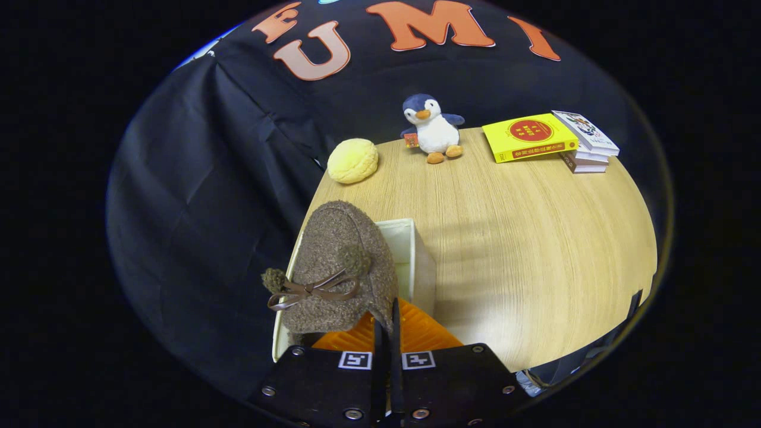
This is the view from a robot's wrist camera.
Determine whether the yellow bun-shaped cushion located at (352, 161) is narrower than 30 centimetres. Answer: Yes
